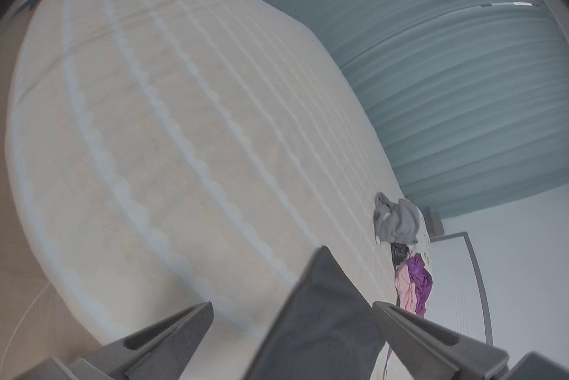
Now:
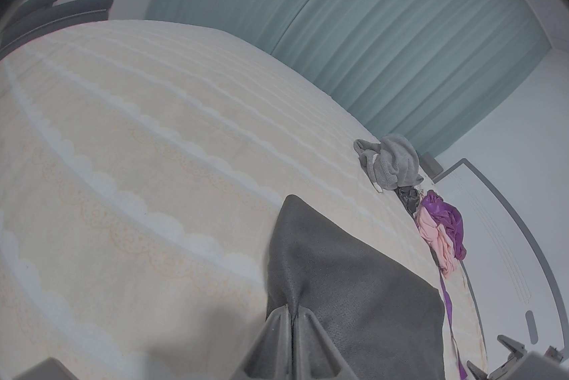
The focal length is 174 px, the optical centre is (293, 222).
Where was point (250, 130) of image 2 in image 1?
[313, 183]
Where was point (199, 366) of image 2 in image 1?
[265, 321]
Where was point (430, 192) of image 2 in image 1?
[417, 255]
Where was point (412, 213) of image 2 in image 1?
[396, 265]
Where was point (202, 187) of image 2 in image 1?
[284, 229]
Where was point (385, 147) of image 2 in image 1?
[398, 210]
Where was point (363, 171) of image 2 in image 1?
[373, 224]
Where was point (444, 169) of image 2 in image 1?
[445, 233]
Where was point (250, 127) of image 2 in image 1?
[314, 180]
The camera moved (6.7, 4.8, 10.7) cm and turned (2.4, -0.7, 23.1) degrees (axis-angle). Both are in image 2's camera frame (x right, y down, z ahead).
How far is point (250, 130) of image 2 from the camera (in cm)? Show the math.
Match in image 1: (313, 183)
Lens distortion: too large to triangulate
Estimated depth ≈ 20.0 cm
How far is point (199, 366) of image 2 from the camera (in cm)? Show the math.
Match in image 1: (265, 321)
Lens distortion: too large to triangulate
Estimated depth ≈ 6.6 cm
